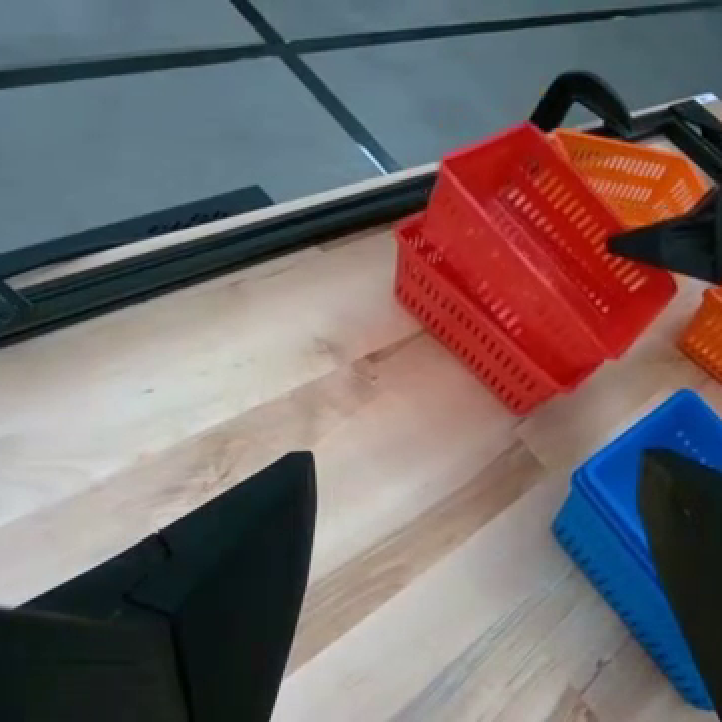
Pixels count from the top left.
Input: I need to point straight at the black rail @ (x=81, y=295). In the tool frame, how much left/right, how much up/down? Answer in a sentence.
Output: Go 0.201 metres to the left and 0.031 metres down.
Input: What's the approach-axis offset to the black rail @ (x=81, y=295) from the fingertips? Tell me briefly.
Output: Approximately 0.260 metres.
